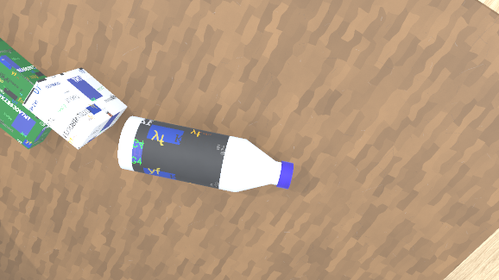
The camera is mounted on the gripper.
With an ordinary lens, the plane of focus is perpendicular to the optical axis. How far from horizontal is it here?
Approximately 19 degrees.
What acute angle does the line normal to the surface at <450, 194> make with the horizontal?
Approximately 90 degrees.
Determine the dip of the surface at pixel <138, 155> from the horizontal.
Approximately 1 degree.
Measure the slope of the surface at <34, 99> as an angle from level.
Approximately 0 degrees.
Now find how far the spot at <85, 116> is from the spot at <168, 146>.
Approximately 8.5 centimetres.
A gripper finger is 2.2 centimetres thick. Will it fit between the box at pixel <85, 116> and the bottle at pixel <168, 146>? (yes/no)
No.
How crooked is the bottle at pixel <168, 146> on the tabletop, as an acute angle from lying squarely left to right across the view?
Approximately 11 degrees.
